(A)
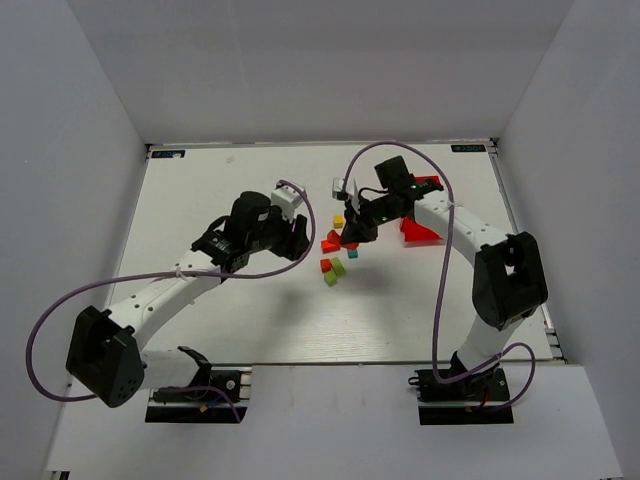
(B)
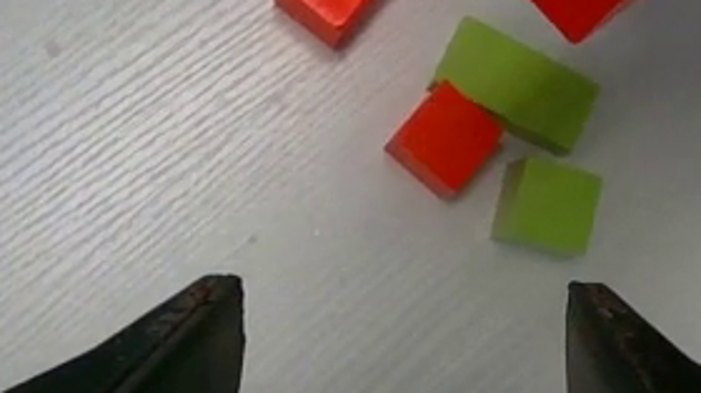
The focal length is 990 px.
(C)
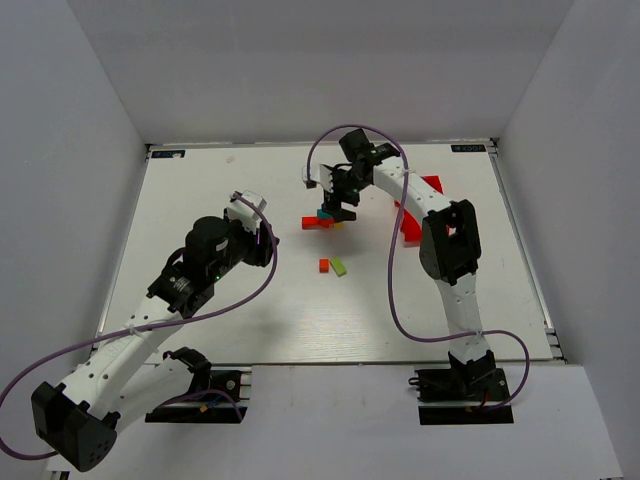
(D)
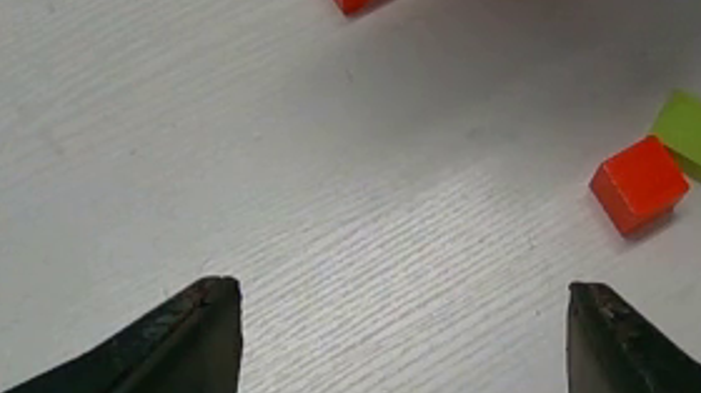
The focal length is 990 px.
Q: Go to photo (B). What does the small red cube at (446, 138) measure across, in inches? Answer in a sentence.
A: The breadth of the small red cube at (446, 138) is about 1.0 inches.
